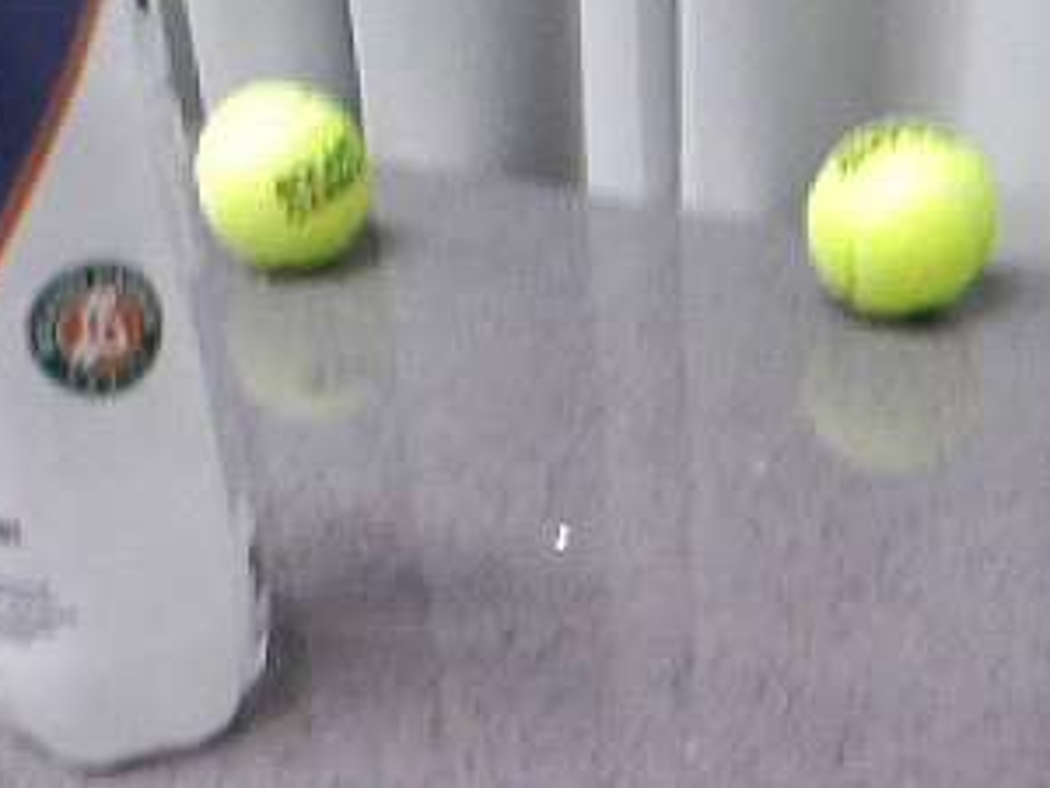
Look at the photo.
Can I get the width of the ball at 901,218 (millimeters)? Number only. 67
